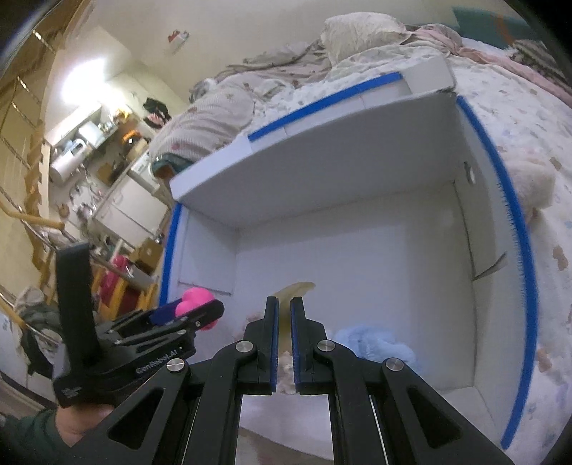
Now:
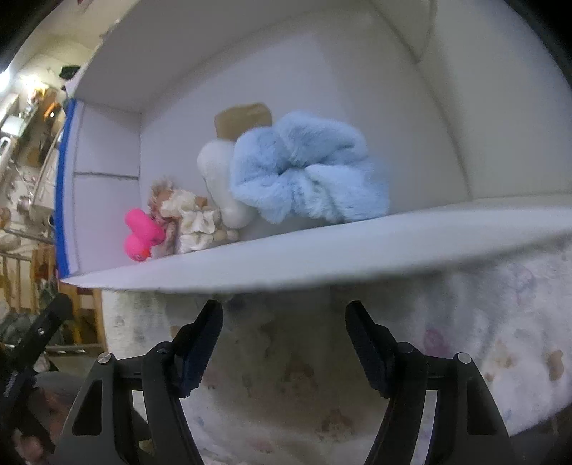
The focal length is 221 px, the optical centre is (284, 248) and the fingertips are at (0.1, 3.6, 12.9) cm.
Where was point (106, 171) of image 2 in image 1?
[206, 285]
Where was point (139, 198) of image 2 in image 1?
[231, 315]
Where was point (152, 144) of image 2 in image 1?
[249, 270]
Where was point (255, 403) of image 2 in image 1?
out of view
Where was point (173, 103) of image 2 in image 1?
[274, 244]
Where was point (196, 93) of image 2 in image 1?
[296, 246]
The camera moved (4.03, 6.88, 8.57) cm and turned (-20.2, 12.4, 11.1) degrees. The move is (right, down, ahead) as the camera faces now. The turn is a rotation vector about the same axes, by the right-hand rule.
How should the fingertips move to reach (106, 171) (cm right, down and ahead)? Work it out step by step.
Same point in image 1: (206, 285)
Lens distortion: too large to triangulate
Depth by eye ~ 18.6 cm
Right of the camera ~ -21.1 cm
Down from the camera ~ -9.1 cm
Offset = (right, down, depth) - fingertips = (-21.1, -9.1, 18.6) - (0.1, 3.6, 12.9) = (-21.2, -12.7, 5.7) cm
If I closed now, would that point be between the fingertips? no
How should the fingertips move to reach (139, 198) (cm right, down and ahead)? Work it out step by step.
Same point in image 1: (231, 315)
Lens distortion: too large to triangulate
Depth by eye ~ 23.2 cm
Right of the camera ~ -18.5 cm
Down from the camera ~ -6.3 cm
Offset = (right, down, depth) - fingertips = (-18.5, -6.3, 23.2) - (0.1, 3.6, 12.9) = (-18.6, -9.9, 10.3) cm
If I closed now, would that point be between the fingertips? no
